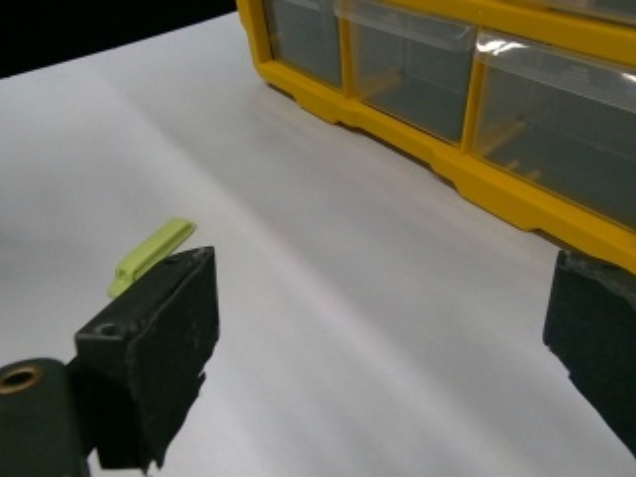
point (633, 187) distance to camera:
20.9 cm
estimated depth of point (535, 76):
20.7 cm
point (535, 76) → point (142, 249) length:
24.0 cm
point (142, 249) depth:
27.0 cm
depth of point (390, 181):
31.0 cm
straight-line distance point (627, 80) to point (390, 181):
15.7 cm
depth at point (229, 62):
50.5 cm
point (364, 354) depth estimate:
21.3 cm
